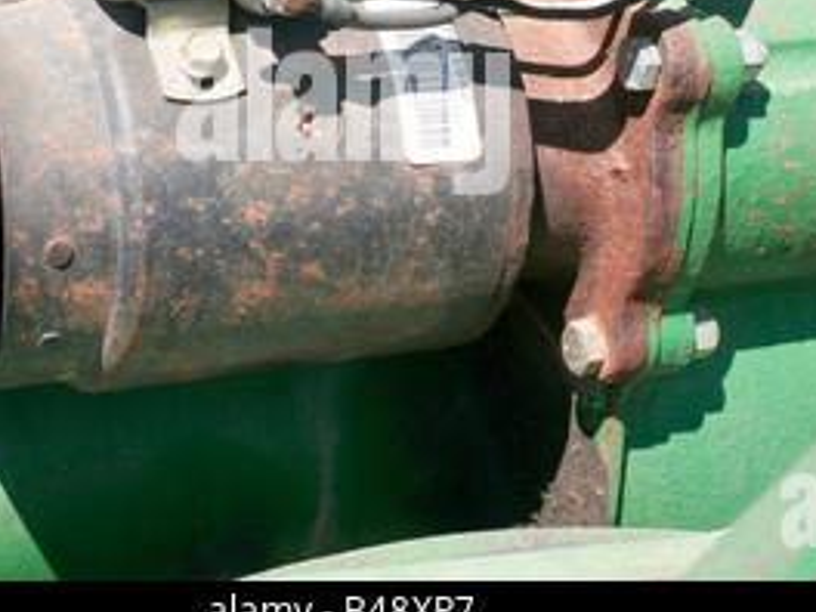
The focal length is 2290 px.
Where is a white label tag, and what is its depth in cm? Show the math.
Position in the image: (434, 94)
Edges: (415, 29), (452, 159)
Apparent span = √((452 - 415)² + (159 - 29)²) = 135 px
True span ≈ 3.9 cm
Depth = focal length × true span / apparent span = 2290 × 3.9 / 135 = 66.2 cm
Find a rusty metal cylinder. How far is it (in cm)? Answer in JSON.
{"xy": [199, 196], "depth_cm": 62.7}
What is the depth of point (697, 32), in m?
0.667
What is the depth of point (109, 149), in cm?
62.2
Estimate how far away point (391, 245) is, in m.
0.648
